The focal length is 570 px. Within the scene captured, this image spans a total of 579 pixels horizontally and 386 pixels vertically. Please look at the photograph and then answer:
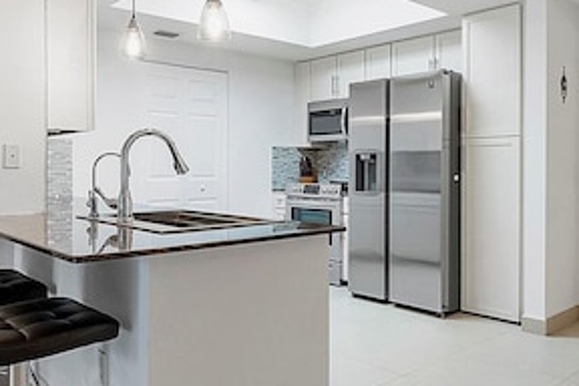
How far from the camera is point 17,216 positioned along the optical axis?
9.48ft

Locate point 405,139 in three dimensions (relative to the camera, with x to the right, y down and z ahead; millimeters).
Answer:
(923, -426, 4378)

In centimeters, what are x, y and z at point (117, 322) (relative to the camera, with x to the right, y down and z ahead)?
(-54, 41, 186)

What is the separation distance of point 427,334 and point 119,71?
3328 mm

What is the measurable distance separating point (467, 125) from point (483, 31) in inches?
27.6

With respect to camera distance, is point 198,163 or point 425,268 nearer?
point 425,268

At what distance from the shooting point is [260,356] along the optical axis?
2.09 metres

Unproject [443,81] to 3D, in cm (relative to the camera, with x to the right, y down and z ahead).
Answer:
(115, -83, 407)

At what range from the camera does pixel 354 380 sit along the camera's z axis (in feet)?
9.72

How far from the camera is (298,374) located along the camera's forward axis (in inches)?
87.2

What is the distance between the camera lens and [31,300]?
7.30 ft

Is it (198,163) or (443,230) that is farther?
(198,163)

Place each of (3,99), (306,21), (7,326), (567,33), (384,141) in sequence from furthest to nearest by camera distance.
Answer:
(306,21), (384,141), (567,33), (3,99), (7,326)

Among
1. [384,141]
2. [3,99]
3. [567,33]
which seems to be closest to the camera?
[3,99]

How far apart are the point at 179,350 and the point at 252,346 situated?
0.29m

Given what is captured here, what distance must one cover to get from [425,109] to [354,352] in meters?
1.89

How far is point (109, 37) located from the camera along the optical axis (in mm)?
4826

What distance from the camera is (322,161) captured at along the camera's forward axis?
626 cm

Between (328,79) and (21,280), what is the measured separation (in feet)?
13.5

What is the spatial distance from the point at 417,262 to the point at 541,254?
0.94 metres

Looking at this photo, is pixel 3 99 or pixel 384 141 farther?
pixel 384 141

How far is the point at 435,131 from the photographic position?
4135 millimetres

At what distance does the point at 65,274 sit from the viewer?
7.87 feet
